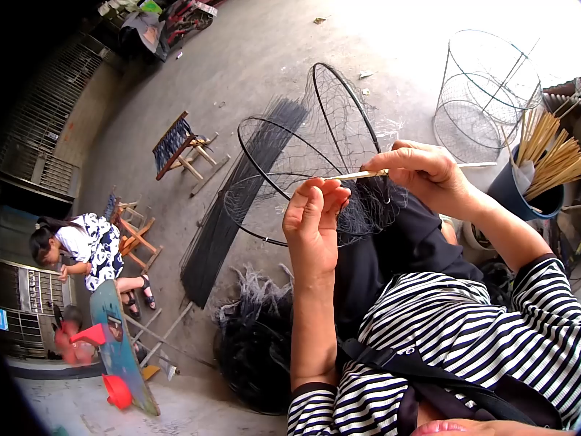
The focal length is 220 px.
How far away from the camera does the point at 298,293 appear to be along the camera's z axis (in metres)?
0.29

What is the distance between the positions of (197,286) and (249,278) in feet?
1.09

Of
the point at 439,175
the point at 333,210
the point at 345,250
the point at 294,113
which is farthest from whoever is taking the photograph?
the point at 294,113

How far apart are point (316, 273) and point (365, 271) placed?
0.21 m

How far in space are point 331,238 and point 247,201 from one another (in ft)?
2.44

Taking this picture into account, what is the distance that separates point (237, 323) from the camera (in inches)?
29.40

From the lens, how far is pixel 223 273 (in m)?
1.00

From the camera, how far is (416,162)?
179 mm

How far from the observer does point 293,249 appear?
0.28 meters

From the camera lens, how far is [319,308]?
294mm

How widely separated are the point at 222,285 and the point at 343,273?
0.72 meters

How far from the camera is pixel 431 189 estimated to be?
0.19m

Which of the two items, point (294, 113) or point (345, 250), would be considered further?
point (294, 113)

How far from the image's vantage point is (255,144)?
1072 millimetres

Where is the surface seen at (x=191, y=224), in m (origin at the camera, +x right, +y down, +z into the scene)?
(-0.553, 0.035, 1.157)

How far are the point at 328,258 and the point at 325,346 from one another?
0.493ft

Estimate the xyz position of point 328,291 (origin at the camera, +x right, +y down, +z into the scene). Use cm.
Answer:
(5.1, 10.1, 29.6)

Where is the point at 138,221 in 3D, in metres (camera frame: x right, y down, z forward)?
(-1.131, 0.029, 1.374)

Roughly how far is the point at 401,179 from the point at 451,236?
21.62 inches

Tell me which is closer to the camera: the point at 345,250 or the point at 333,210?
the point at 333,210

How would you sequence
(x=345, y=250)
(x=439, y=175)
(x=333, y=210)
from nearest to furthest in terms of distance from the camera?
(x=439, y=175) → (x=333, y=210) → (x=345, y=250)

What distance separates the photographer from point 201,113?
1.37m
